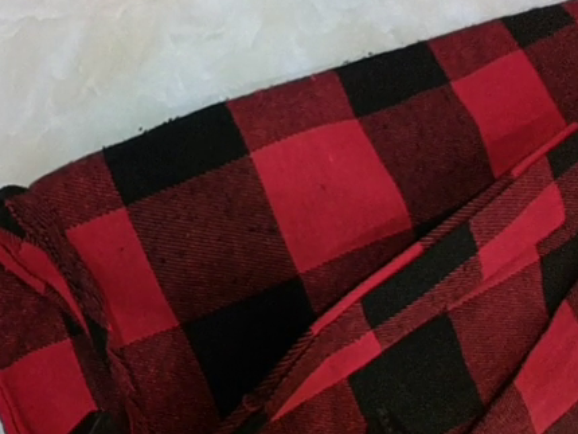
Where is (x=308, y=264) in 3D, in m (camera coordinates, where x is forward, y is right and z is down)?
(0.137, 0.006, 0.014)

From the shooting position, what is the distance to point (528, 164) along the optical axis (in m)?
0.142

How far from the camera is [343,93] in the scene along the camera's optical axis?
144 mm

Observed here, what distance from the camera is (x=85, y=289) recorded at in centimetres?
11.7

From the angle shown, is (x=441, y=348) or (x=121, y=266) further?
(x=441, y=348)

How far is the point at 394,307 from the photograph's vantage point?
129 millimetres

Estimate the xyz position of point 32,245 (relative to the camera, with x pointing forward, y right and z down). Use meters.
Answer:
(0.110, -0.069, 0.008)

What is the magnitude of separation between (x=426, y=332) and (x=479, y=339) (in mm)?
21

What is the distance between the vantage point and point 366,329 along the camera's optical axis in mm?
129

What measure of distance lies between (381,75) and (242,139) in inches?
2.15

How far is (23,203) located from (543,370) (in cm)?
17.8

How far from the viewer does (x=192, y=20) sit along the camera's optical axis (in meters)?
0.147

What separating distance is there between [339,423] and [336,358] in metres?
0.025

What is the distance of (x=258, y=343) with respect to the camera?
13.3cm

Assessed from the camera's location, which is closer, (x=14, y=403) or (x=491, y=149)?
(x=14, y=403)

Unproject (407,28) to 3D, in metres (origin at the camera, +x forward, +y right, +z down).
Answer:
(0.159, 0.046, -0.070)

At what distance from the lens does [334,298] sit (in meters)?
0.138

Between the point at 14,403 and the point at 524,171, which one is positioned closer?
the point at 14,403

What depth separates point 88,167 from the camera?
11.9 centimetres

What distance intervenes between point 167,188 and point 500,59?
12.9cm

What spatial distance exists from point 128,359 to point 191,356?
1.9cm
